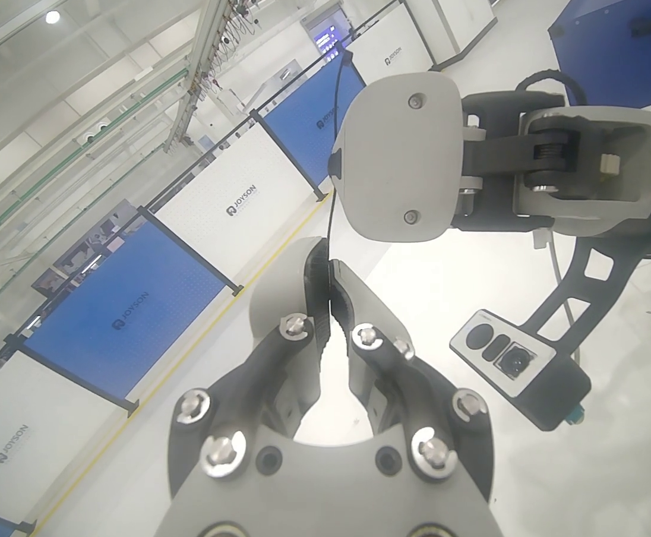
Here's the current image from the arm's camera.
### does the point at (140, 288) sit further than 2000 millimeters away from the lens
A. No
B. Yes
B

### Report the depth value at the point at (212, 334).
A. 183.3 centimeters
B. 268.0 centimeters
B

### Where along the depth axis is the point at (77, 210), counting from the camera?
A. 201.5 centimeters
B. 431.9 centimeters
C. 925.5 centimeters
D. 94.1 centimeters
B

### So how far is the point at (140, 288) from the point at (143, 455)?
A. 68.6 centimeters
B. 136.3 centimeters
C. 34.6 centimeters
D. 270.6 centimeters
B

